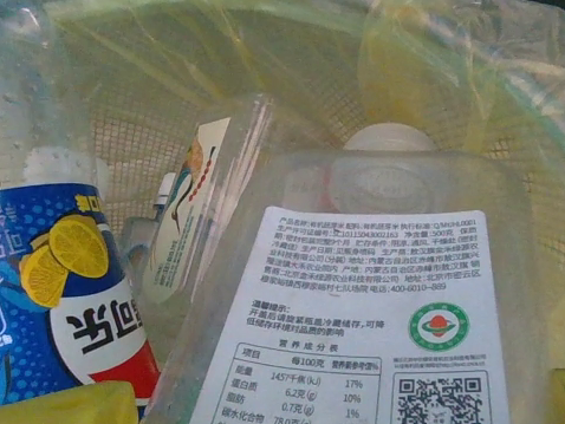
Prompt: When you look at this photo, can you tell me which of the two, the surface at [47, 343] or the surface at [563, 392], is positioned farther away from the camera that took it?
Response: The surface at [47, 343]

Prompt: Find the distance between the surface at [195, 177] and the surface at [47, 343].
Response: 3.5 inches

Prompt: Give the depth of the surface at [530, 83] relative to the camera.
Response: 4.6 inches

Prompt: How far from the camera would you say the surface at [195, 177] is?
Response: 7.1 inches

